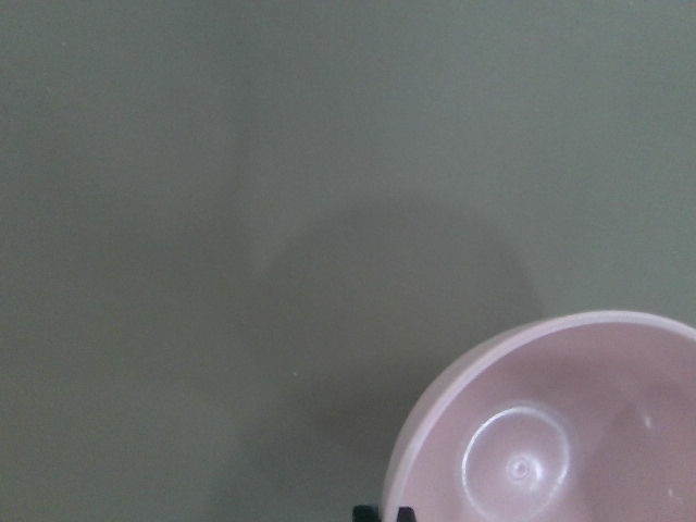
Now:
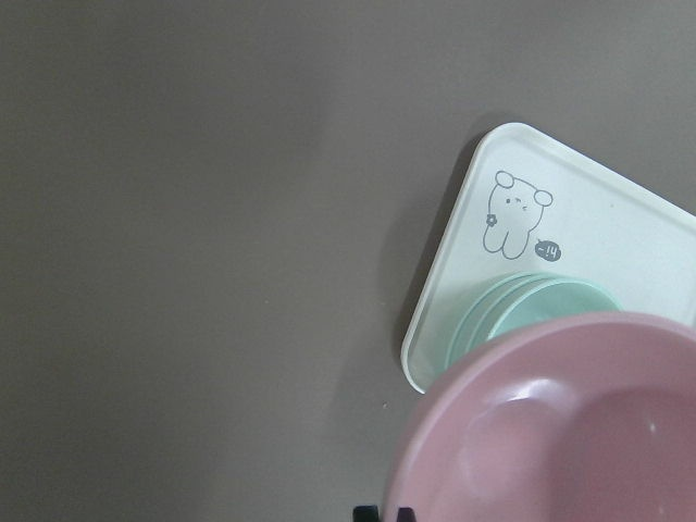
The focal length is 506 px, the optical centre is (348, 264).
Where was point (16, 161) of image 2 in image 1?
out of view
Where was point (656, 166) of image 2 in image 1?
out of view
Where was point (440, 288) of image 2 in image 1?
out of view
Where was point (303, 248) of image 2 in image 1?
out of view
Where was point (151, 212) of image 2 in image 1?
out of view
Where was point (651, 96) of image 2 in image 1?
out of view
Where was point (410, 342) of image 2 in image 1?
out of view
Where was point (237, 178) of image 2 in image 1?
out of view
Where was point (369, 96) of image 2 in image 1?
out of view
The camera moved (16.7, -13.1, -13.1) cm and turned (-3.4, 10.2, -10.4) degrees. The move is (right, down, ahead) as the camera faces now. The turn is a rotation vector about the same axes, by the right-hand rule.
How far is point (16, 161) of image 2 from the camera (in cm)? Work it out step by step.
In image 1: out of view, so can't triangulate
Estimated depth ≈ 29.2 cm
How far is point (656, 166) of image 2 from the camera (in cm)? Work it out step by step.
In image 1: out of view, so can't triangulate
Estimated depth ≈ 45.0 cm
